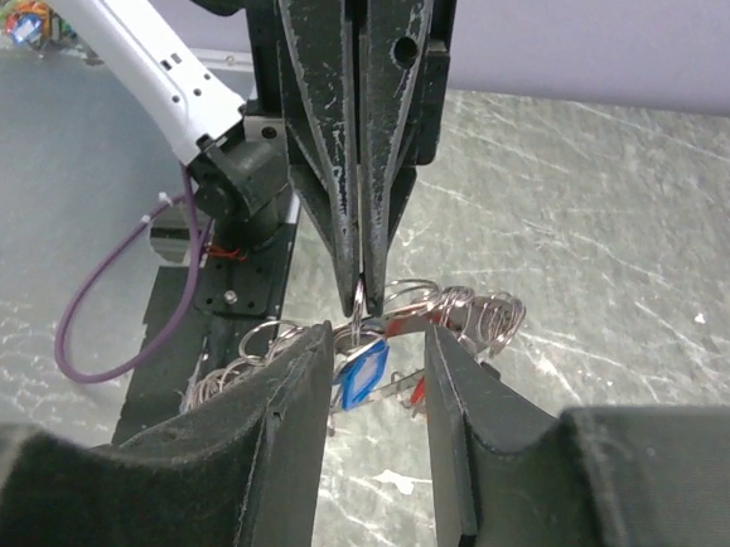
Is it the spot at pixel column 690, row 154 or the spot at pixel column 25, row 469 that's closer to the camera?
In the comparison between the spot at pixel column 690, row 154 and the spot at pixel column 25, row 469, the closer to the camera is the spot at pixel column 25, row 469.
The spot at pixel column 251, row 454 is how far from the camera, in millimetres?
The photo places the spot at pixel column 251, row 454 at a depth of 70 mm.
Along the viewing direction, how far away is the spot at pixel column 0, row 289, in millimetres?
The distance between the camera and the spot at pixel column 0, row 289 comes out to 550 mm.
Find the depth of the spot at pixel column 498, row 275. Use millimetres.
The depth of the spot at pixel column 498, row 275 is 575 mm.
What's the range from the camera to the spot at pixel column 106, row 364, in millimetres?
The z-distance from the camera to the spot at pixel column 106, row 364 is 512 mm.
